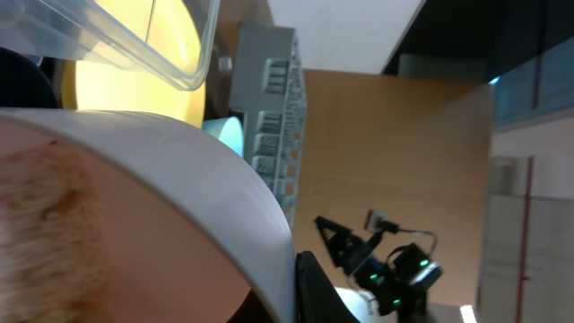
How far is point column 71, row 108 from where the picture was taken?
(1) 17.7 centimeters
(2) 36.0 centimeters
(1) 17.7 centimeters
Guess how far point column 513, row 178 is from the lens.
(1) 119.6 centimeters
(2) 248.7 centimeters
(2) 248.7 centimeters
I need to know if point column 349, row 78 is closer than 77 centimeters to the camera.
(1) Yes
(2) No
(2) No
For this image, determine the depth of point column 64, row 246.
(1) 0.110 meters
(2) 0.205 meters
(1) 0.110 meters
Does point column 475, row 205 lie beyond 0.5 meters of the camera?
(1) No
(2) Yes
(2) Yes
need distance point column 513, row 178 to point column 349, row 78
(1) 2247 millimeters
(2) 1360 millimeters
(1) 2247 millimeters
